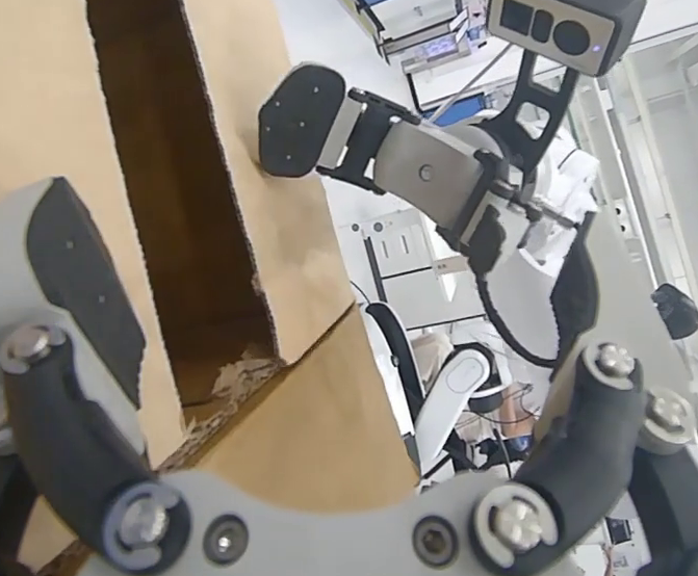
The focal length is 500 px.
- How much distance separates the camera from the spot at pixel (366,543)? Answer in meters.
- 0.07 m, roughly.
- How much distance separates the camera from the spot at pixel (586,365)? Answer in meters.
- 0.08 m, roughly.
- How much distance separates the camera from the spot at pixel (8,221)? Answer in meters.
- 0.09 m, roughly.
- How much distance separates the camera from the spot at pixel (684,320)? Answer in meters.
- 1.79 m, roughly.
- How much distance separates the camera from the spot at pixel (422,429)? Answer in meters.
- 2.01 m, roughly.
